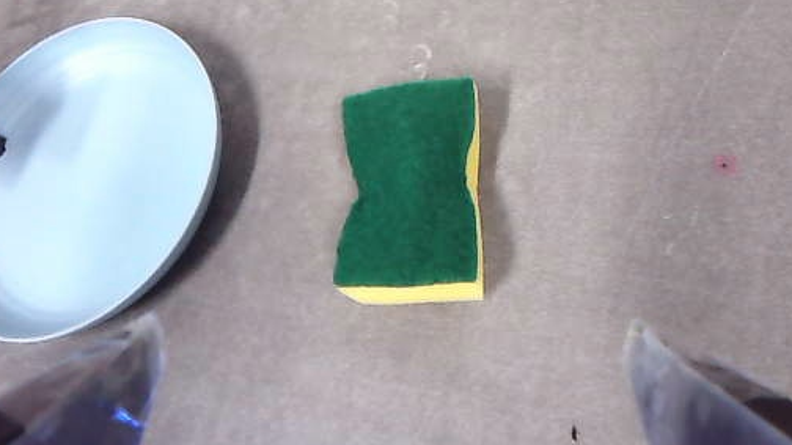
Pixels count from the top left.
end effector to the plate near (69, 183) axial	29.0 centimeters
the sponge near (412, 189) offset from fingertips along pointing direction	18.4 centimeters
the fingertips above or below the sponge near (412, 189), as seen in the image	below
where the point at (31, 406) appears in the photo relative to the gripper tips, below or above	below
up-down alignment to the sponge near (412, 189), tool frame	down 3.7 centimeters
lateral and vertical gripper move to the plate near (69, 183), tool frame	left 19.6 centimeters; down 7.1 centimeters
